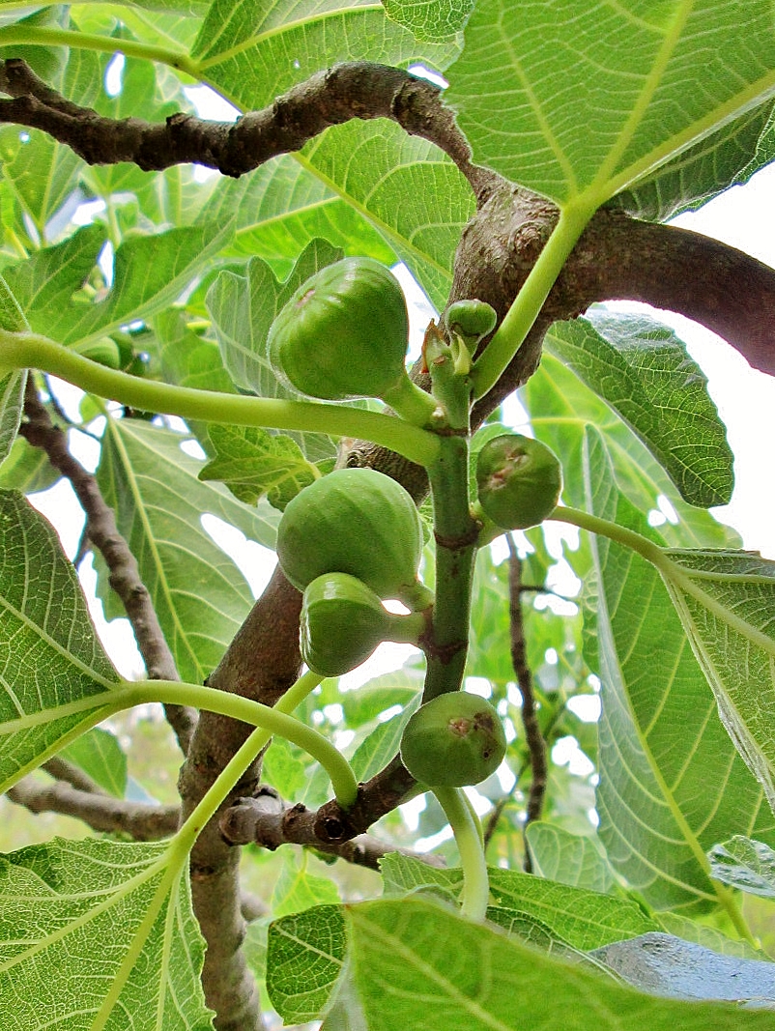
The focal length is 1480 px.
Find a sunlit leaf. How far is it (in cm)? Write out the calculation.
Position in the image: (535, 902)
Opposite edges: (381, 864), (656, 928)
Span in the image = sqrt((656 - 381)^2 + (928 - 864)^2) = 282 px
True span ≈ 9.1 cm
Depth = focal length * true span / span in the image = 1480 * 9.1 / 282 = 47.8 cm
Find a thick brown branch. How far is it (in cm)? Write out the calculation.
Position in the image: (112, 555)
Opposite edges: (29, 382), (186, 750)
Span in the image = sqrt((186 - 29)^2 + (750 - 382)^2) = 400 px
True span ≈ 17.3 cm
Depth = focal length * true span / span in the image = 1480 * 17.3 / 400 = 64.0 cm
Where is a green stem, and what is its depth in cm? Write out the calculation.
Position in the image: (449, 568)
Opposite edges: (447, 690), (453, 436)
Span in the image = sqrt((453 - 447)^2 + (690 - 436)^2) = 254 px
True span ≈ 6.5 cm
Depth = focal length * true span / span in the image = 1480 * 6.5 / 254 = 37.9 cm
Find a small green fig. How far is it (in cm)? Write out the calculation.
Position in the image: (355, 534)
Opposite edges: (284, 510), (419, 556)
Span in the image = sqrt((419 - 284)^2 + (556 - 510)^2) = 143 px
True span ≈ 3.7 cm
Depth = focal length * true span / span in the image = 1480 * 3.7 / 143 = 38.3 cm
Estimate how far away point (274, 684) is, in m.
0.48
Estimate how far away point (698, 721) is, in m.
0.54
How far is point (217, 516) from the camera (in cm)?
72.8
